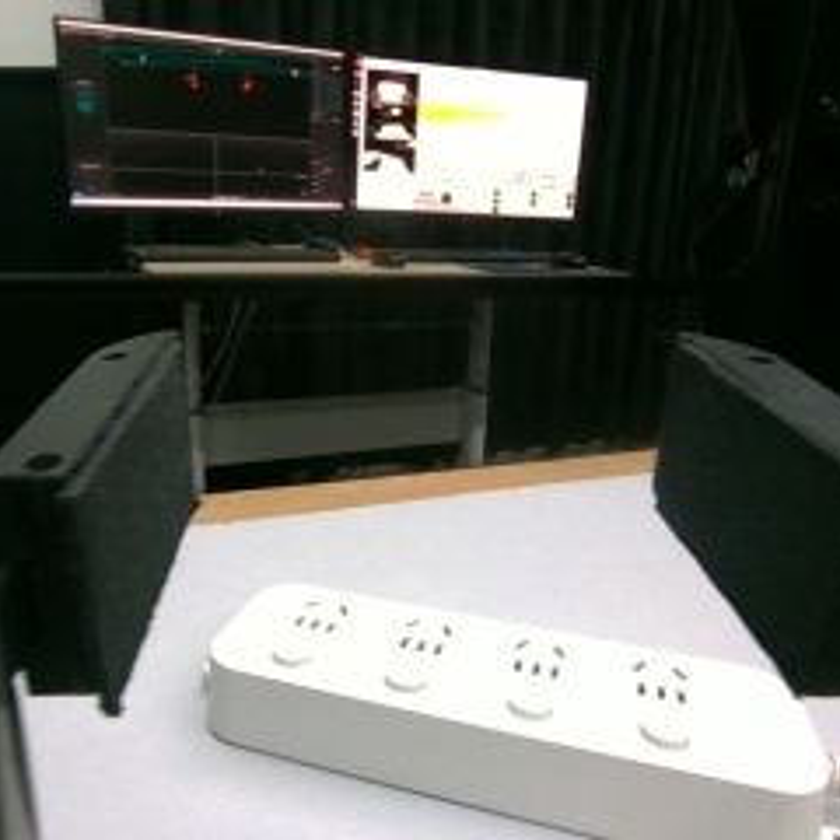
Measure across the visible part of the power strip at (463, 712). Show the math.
True span ≈ 19.7 cm
Endpoints: (212, 666), (828, 779)
Apparent span = √((828 - 212)² + (779 - 666)²) = 626 px
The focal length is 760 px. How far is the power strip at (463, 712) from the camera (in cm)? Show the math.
Depth = focal length · true span / apparent span = 760 · 19.7 / 626 = 23.9 cm
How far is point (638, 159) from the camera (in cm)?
246.4
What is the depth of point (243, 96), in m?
1.652
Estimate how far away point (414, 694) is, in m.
0.256
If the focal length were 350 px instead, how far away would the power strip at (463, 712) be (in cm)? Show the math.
Depth = focal length · true span / apparent span = 350 · 19.7 / 626 = 11.0 cm
